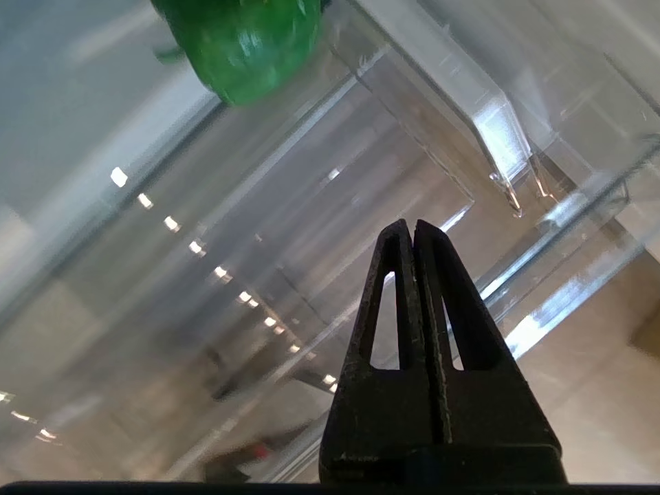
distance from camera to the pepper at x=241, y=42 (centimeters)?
Looks like 23.0 cm.
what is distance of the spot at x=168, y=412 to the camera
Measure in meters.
Around 0.350 m.
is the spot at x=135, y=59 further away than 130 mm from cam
Yes
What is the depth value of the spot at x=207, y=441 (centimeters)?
Looks like 34.1 cm.
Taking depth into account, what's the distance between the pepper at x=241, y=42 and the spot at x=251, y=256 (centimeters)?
Close to 15.2 cm.
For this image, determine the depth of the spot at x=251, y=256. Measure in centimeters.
Around 33.4 cm.
